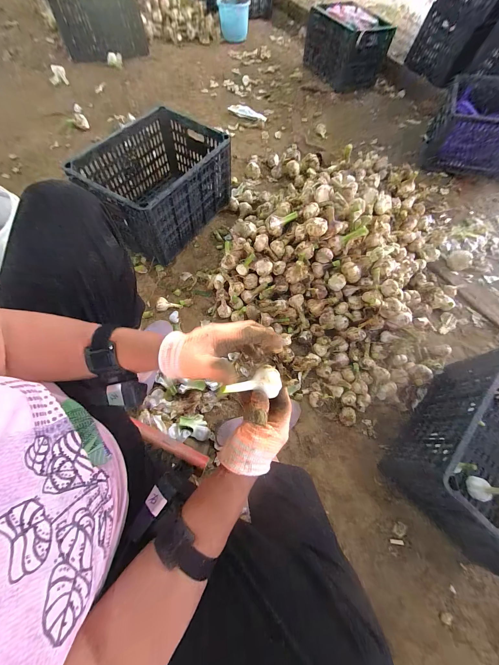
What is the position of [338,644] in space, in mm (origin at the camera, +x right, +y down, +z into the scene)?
(85, 295, 216)

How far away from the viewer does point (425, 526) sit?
0.585 metres

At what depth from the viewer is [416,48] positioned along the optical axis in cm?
136.3

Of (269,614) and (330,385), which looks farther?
(330,385)

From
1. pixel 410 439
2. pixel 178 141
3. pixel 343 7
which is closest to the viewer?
pixel 410 439

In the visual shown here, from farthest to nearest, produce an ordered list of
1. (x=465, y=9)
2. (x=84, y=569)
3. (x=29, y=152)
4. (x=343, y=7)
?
(x=343, y=7) > (x=465, y=9) > (x=29, y=152) > (x=84, y=569)

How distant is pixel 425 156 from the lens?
115.1cm

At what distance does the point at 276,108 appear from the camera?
1350 millimetres

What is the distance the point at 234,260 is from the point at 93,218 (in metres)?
0.448

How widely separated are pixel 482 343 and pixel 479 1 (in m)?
1.697

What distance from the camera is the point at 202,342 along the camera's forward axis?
0.276 m

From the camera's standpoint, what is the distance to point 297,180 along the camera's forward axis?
105.5 cm

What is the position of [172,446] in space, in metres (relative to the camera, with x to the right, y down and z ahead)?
(-0.158, 0.236, 0.482)

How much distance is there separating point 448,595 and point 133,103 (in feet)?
7.999

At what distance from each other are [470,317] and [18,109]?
7.652ft

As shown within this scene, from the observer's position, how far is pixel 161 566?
0.797 feet

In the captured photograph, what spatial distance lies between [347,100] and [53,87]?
5.363ft

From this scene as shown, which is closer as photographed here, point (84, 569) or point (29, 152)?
point (84, 569)

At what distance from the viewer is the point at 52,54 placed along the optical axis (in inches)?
57.40

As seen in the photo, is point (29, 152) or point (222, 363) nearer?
point (222, 363)

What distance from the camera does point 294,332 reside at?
2.477ft

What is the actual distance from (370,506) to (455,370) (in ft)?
1.575

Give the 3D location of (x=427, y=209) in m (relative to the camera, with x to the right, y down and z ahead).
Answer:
(0.821, -0.563, 1.056)
